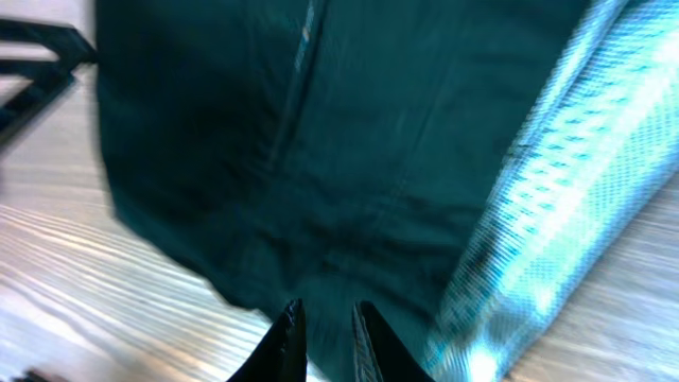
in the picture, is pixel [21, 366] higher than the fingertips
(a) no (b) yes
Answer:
a
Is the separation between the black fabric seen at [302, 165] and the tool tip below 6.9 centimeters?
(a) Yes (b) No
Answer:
b
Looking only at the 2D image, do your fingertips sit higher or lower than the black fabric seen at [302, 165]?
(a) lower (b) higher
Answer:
a
